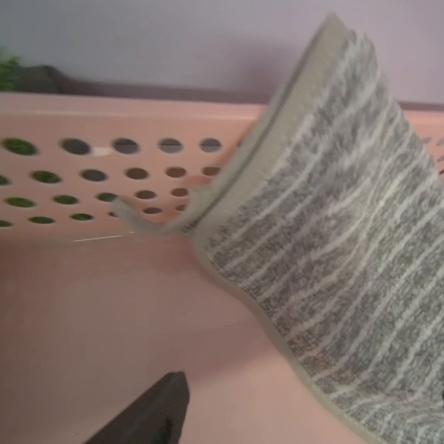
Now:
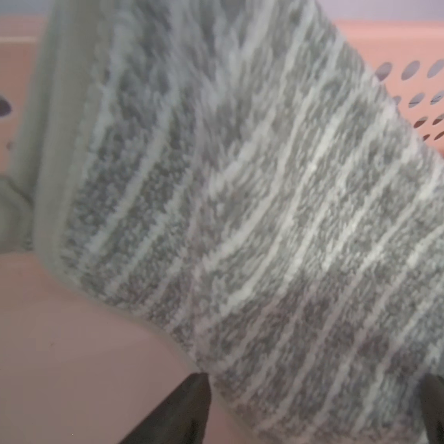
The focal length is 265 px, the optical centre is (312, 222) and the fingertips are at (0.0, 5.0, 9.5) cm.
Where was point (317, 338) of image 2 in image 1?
[369, 319]
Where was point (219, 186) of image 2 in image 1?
[336, 209]
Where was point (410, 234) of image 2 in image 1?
[440, 254]
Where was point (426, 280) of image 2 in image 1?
out of view
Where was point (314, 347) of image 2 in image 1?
[366, 326]
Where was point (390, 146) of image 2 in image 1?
[433, 196]
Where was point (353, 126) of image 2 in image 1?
[411, 181]
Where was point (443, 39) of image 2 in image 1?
out of view
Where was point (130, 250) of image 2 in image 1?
[254, 240]
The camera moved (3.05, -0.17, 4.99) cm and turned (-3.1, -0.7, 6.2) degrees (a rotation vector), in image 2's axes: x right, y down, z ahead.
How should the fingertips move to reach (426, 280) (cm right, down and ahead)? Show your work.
In image 1: out of view, so can't triangulate
Estimated depth ~ 8.4 cm
Right of the camera = (x - centre x) * depth / focal length = (426 - 312) * 8.4 / 265 = 3.6 cm
Down from the camera = (y - centre y) * depth / focal length = (280 - 222) * 8.4 / 265 = 1.8 cm
From the fingertips = (right, down, depth) - fingertips = (3.6, 1.8, 8.4) - (0.0, 5.0, 9.5) = (3.6, -3.2, -1.1) cm
Between the fingers? no
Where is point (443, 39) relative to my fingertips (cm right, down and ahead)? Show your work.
In image 1: out of view, so can't triangulate
Estimated depth ~ 11.7 cm
Right of the camera ~ 5.8 cm
Down from the camera ~ -7.6 cm
From the fingertips = (right, down, depth) - fingertips = (5.8, -7.6, 11.7) - (0.0, 5.0, 9.5) = (5.8, -12.6, 2.2) cm
Between the fingers? no
